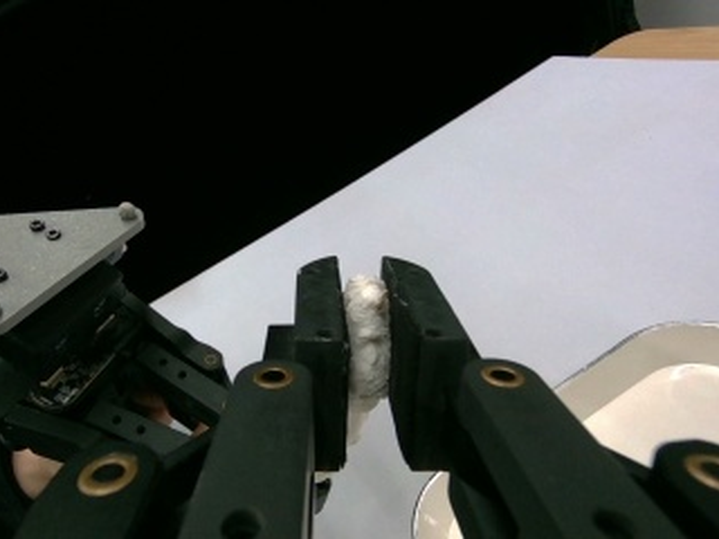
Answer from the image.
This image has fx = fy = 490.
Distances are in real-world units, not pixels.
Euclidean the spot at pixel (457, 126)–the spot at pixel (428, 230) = 17.1 cm.
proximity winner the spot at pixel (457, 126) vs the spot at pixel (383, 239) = The spot at pixel (383, 239).
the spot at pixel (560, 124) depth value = 40.4 cm.
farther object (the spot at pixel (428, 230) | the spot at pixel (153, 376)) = The spot at pixel (428, 230).
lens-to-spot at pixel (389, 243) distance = 37.5 cm.
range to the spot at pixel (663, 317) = 23.1 cm.
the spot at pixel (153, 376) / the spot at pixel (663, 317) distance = 22.3 cm.
